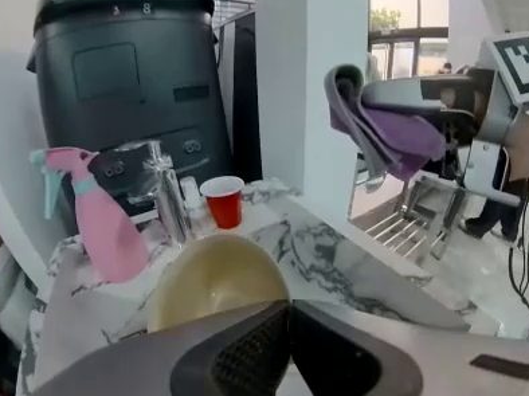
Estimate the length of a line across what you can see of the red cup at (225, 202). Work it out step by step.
Actual size ~ 5.5 cm
Edges: (207, 202), (241, 202)
Size in the image = 241 - 207 = 34 px
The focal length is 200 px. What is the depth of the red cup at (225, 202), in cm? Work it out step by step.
Distance = focal length * actual size / size in the image = 200 * 5.5 / 34 = 32.4 cm
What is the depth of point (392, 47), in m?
3.84
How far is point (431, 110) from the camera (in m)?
0.15
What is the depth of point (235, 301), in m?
0.13
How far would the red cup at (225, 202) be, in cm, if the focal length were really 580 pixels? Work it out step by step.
Distance = focal length * actual size / size in the image = 580 * 5.5 / 34 = 93.8 cm
